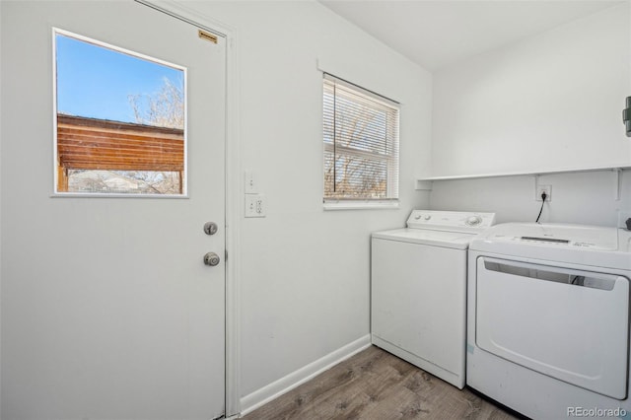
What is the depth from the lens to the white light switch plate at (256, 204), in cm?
146.8
